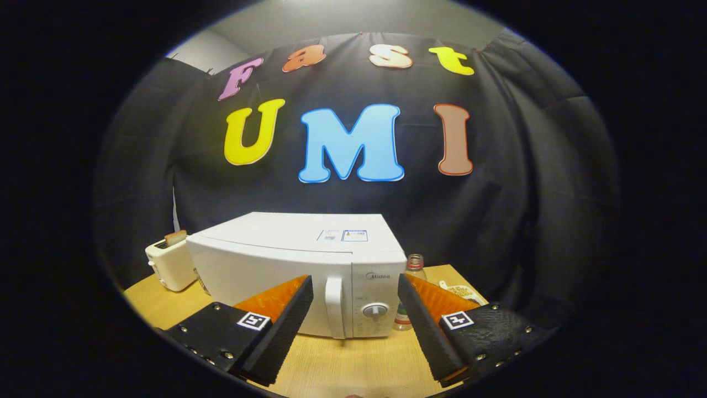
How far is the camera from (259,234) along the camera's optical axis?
0.922 feet

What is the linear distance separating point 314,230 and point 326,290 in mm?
143

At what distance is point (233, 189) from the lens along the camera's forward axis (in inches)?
24.82

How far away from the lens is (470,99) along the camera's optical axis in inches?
19.62

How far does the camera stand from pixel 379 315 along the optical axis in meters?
0.222

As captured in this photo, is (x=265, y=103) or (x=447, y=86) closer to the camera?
(x=447, y=86)

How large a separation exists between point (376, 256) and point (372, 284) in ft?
0.148

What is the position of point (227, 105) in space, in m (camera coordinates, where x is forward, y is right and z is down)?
(0.589, -0.658, -0.585)

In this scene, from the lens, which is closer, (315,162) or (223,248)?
(223,248)

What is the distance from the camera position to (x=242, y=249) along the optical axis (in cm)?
21.0

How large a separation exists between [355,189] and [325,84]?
0.505 meters

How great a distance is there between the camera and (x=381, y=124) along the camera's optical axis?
55.5 centimetres

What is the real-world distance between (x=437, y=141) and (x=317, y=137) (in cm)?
41.6

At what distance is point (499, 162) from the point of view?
0.510 meters

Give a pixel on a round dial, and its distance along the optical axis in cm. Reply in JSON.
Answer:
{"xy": [375, 310], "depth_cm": 21.8}

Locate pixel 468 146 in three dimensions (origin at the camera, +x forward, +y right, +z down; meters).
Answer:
(0.532, 0.399, -0.248)

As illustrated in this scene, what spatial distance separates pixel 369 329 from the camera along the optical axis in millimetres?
245
